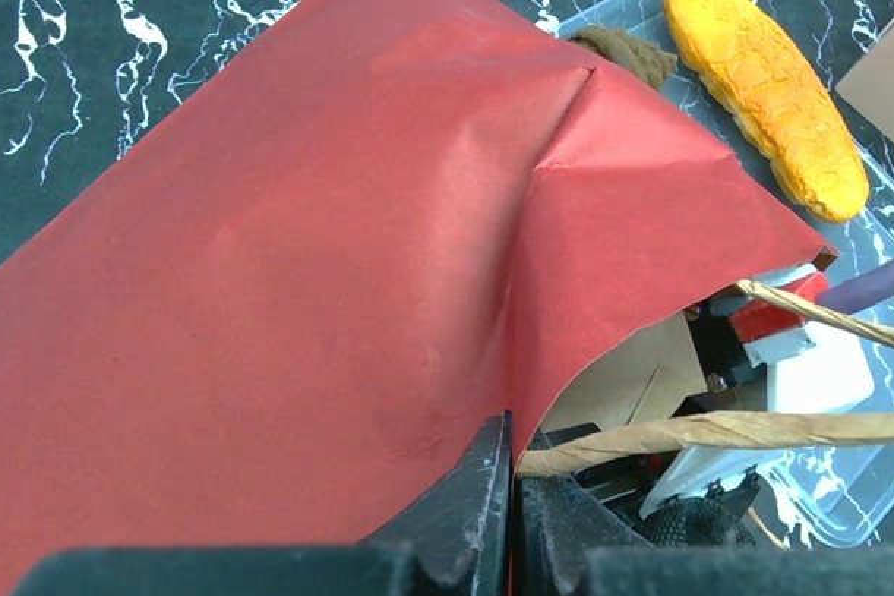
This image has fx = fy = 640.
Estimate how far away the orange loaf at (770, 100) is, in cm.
44.3
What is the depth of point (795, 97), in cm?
43.3
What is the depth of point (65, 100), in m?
0.357
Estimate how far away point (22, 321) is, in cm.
18.6
